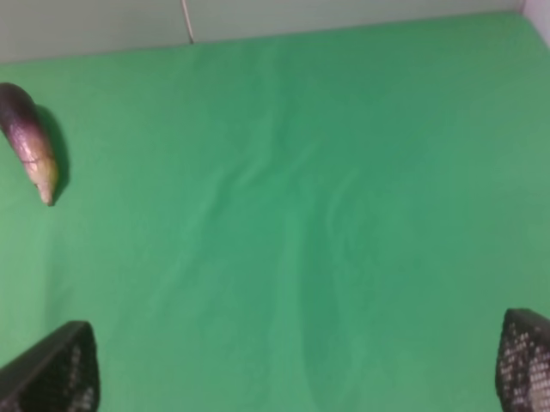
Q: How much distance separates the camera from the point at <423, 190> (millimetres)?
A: 459 mm, roughly.
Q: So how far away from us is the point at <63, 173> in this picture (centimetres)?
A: Depth: 50.2 cm.
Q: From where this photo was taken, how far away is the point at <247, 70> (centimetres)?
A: Estimated at 59.9 cm.
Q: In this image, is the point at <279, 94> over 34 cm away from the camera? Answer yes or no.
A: yes
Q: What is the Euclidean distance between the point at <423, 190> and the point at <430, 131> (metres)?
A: It's about 0.081 m.
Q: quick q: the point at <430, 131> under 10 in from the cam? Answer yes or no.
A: no
